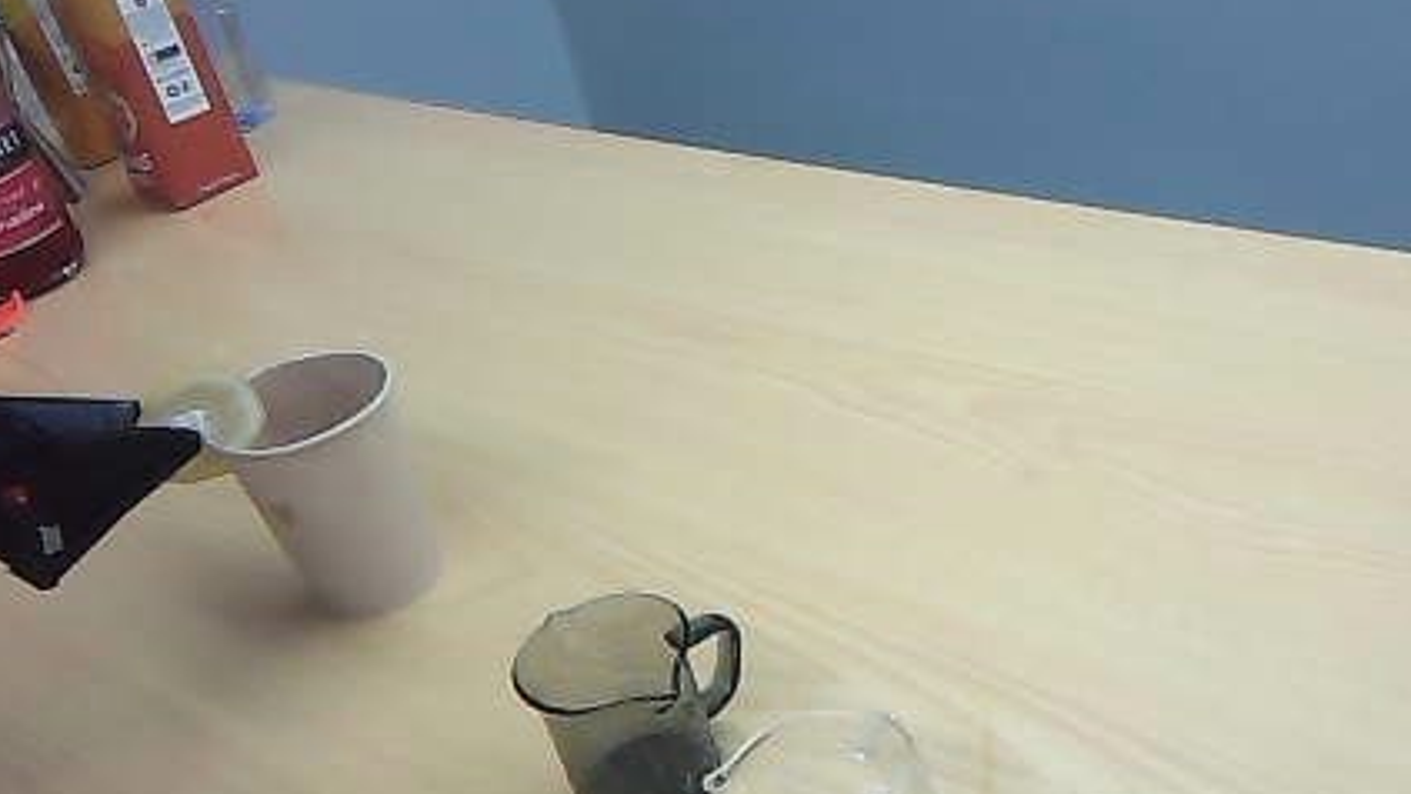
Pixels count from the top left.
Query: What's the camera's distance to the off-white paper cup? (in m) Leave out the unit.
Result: 0.583
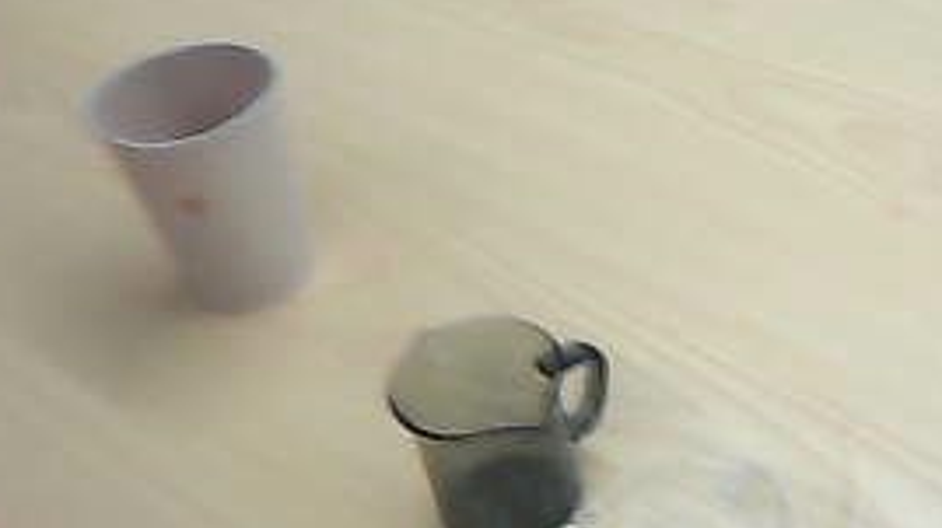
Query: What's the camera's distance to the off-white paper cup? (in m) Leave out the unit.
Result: 0.655
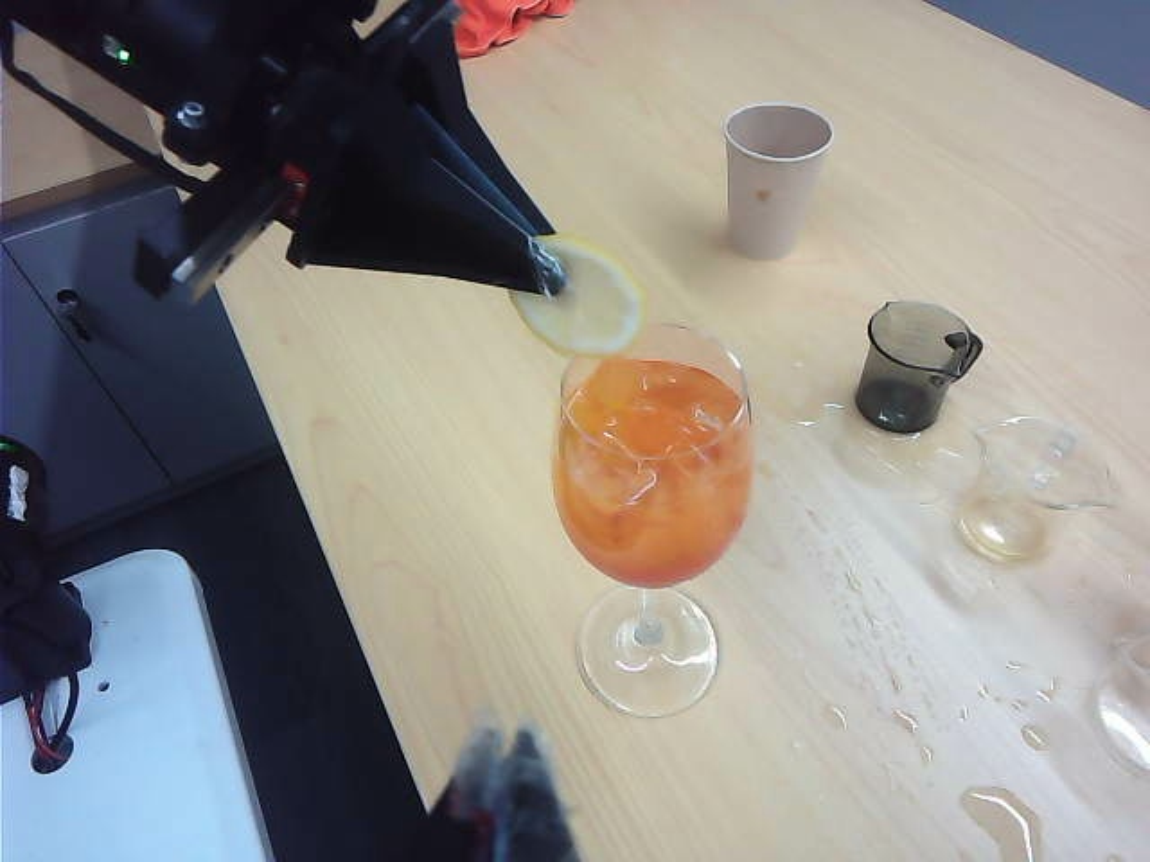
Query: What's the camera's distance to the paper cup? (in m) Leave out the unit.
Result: 0.608
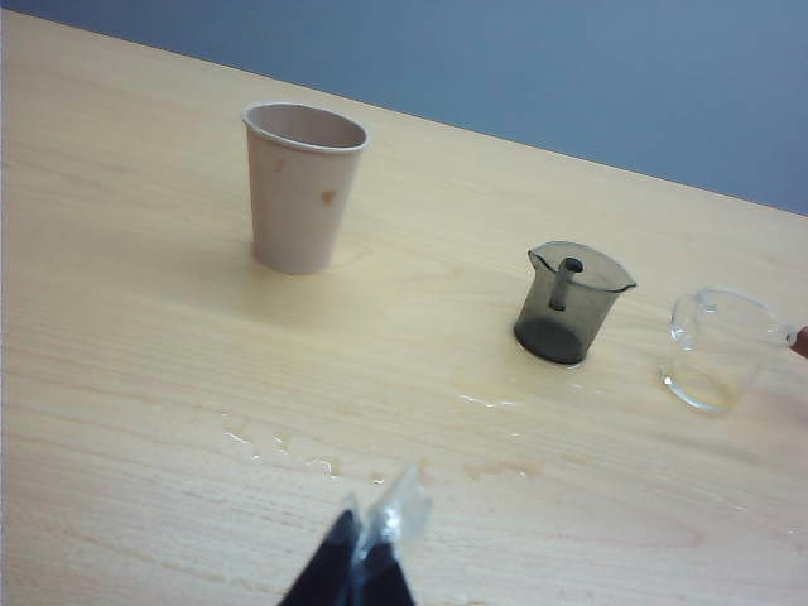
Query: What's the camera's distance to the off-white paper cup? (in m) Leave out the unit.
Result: 0.325
